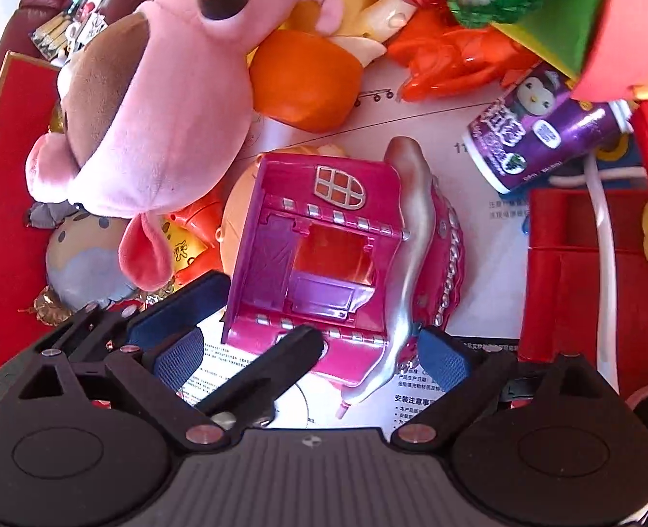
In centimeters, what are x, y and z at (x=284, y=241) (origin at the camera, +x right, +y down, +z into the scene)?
(-1.6, -0.9, 14.8)

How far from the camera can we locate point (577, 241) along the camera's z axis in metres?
0.119

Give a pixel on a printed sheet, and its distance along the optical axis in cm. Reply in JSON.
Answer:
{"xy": [437, 122], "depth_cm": 18.5}

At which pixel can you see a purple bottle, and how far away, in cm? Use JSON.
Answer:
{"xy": [538, 142], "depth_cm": 11.7}

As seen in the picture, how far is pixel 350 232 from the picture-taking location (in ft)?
0.484

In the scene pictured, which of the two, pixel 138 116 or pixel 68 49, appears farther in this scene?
pixel 68 49

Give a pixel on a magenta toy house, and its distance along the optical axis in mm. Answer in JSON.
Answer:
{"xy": [317, 263], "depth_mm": 148}

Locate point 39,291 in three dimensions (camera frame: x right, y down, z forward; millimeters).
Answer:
(-260, 30, 255)

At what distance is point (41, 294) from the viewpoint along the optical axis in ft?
0.809

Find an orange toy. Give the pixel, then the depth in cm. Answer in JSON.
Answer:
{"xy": [306, 78], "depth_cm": 18.7}

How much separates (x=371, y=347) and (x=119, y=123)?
6.01 inches

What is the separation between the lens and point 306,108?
0.197 metres

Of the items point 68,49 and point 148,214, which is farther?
point 68,49

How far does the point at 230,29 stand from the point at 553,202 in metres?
0.176

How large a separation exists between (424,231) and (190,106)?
128 millimetres

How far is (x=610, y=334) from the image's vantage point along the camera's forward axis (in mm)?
106

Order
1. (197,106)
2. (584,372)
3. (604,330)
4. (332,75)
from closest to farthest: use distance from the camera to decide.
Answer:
1. (584,372)
2. (604,330)
3. (197,106)
4. (332,75)

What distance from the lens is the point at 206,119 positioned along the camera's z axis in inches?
6.76

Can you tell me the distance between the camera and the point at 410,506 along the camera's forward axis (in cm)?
4.2

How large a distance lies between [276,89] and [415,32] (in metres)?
0.087

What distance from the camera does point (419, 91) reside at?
6.69 inches
